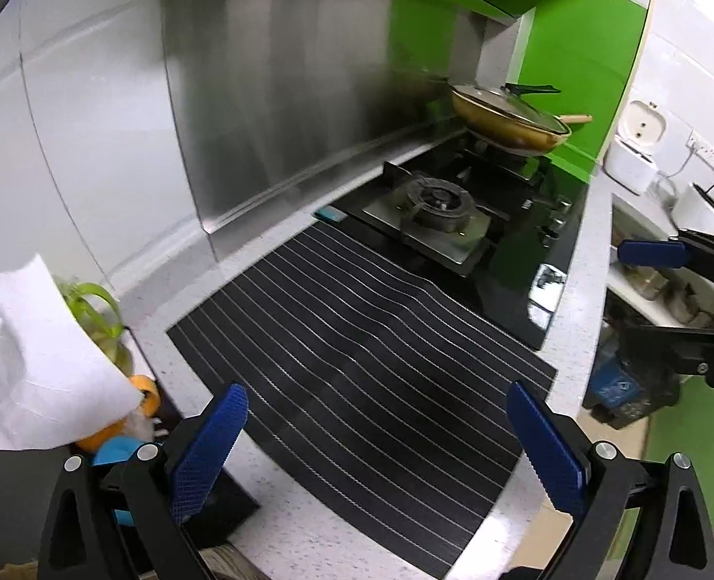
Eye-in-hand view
> Point (426, 382) further away than point (524, 202)?
Nope
> Point (217, 434) further away than point (340, 441)?
Nope
> What's the distance from my viewpoint to point (336, 313), in metres?
0.398 meters
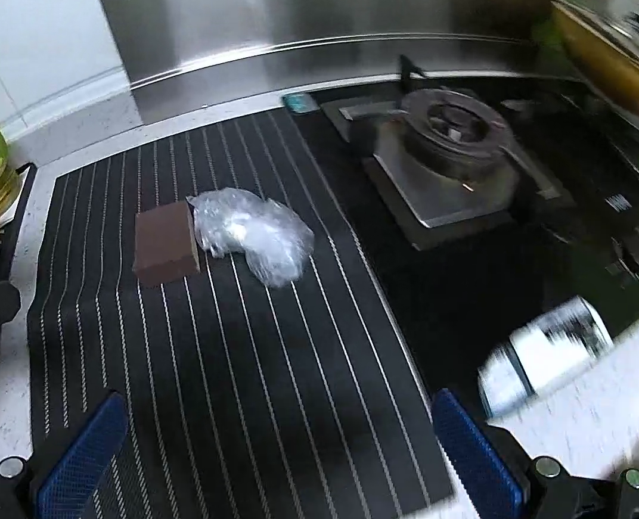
> Point (288, 518) further away than point (415, 300)?
Nope
> Point (108, 362) further away than point (303, 6)?
Nope
> What's the distance from my viewpoint to point (104, 412), in metres?
0.081 meters
